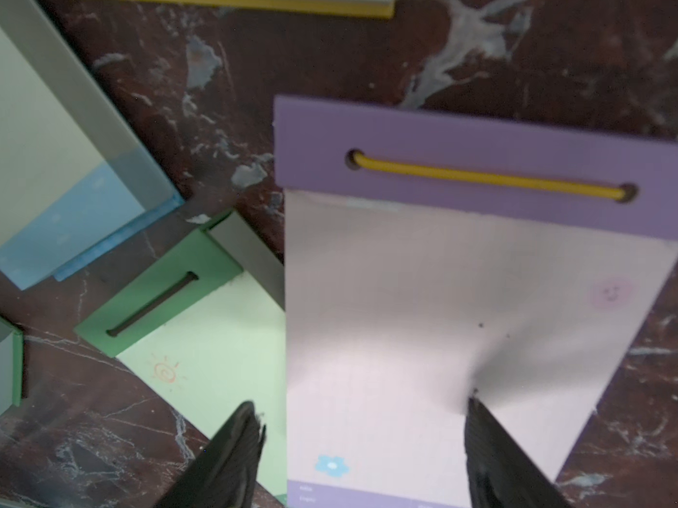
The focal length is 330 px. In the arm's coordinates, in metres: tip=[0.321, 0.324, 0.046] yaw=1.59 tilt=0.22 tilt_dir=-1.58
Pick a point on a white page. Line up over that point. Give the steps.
White page: pixel (423, 293)
Going straight down, the gripper lands at: (367, 390)
Offset right in the image ~ 0.014 m
Offset up in the image ~ 0.036 m
Image right, in the arm's axes = (cos(yaw), sin(yaw)) = (cos(1.59), sin(1.59)) = (-0.019, 1.000)
Image up, in the arm's axes = (-sin(yaw), cos(yaw)) = (-1.000, -0.019)
Move = offset right * image right + offset up * image up = 0.014 * (-0.019, 1.000) + 0.036 * (-1.000, -0.019) = (-0.036, 0.013) m
New position = tip + move = (0.321, 0.324) + (-0.036, 0.013) = (0.285, 0.337) m
Distance to move = sqrt((-0.036)**2 + 0.013**2) = 0.038 m
Lined up to begin with (within 0.02 m)? 0.038 >= 0.02, so no
